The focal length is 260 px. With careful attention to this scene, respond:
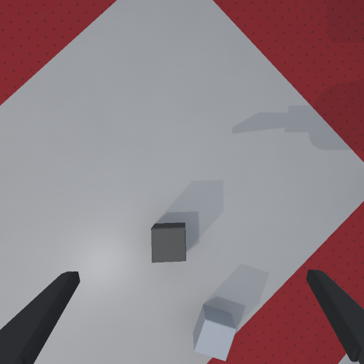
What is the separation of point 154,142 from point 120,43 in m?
0.110

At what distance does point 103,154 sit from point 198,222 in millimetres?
123

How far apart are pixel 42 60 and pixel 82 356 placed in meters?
0.309

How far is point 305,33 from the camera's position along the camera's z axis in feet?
0.915

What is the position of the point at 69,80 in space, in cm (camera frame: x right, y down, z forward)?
(-11.5, -10.6, 28.2)

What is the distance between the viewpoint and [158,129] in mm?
280

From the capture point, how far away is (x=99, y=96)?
11.07 inches

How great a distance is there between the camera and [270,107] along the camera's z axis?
0.279 metres

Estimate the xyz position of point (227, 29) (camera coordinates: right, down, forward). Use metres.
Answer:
(0.049, -0.165, 0.280)

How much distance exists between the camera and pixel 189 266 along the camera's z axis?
0.279 metres

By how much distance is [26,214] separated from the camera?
0.282m

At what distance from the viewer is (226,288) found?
0.278m

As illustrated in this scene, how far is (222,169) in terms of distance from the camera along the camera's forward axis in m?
0.279

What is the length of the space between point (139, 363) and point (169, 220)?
154 millimetres

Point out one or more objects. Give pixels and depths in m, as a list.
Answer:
- block [168, 242]: 0.247 m
